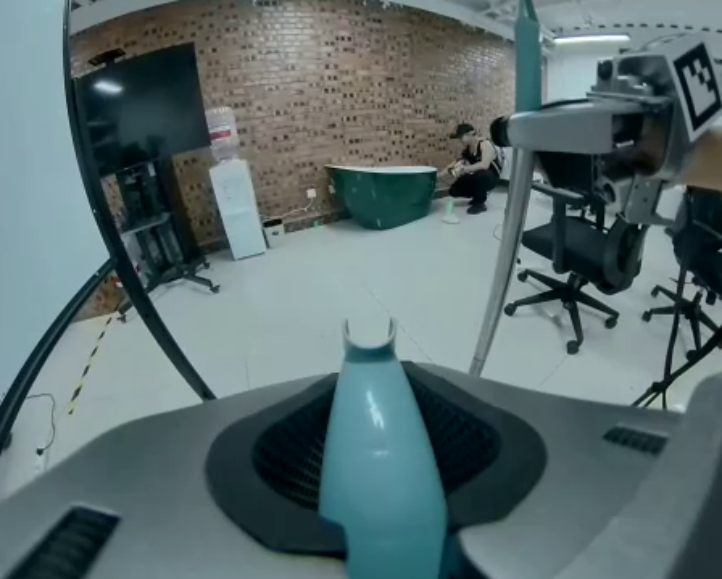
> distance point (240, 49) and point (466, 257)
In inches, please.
roughly 100.7 inches
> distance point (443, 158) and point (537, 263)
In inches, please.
roughly 75.7 inches
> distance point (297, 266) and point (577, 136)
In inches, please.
roughly 71.9 inches
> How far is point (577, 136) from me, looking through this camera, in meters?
roughly 0.097 meters
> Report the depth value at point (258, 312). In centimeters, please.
roughly 140.9 centimeters
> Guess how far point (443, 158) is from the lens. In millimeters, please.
roughly 2717 millimeters
